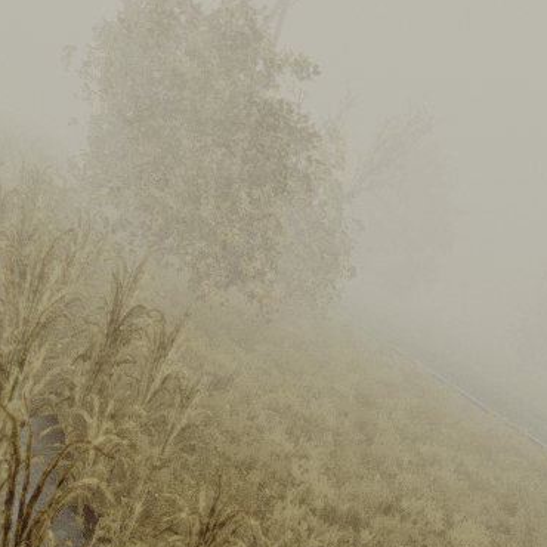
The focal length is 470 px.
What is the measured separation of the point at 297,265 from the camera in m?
17.5

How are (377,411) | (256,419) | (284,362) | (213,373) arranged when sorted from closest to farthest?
(256,419)
(213,373)
(377,411)
(284,362)

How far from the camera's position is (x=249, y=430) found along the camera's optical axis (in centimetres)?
626

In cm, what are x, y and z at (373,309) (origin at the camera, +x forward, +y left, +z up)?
(3272, -693, -264)

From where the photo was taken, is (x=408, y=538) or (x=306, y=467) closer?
(x=408, y=538)

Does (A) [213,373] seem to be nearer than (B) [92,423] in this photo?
No

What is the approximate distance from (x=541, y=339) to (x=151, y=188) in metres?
30.6

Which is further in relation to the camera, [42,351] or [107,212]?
[107,212]

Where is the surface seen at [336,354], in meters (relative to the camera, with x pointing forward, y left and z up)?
(12.15, -1.64, -2.14)

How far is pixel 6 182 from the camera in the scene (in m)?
13.7

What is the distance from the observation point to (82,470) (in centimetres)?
416

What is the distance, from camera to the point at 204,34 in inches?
444

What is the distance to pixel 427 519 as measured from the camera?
5.59 meters

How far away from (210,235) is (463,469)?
767cm

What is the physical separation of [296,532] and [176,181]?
9118mm

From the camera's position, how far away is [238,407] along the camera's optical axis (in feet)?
22.7

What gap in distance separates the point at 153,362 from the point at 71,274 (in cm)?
251

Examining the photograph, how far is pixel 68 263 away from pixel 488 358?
3128cm

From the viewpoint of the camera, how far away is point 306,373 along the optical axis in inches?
391

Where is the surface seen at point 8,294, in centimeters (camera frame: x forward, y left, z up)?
(511, 282, -25)

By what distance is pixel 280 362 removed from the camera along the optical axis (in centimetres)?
1019

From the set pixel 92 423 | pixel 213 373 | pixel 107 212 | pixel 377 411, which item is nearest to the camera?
pixel 92 423
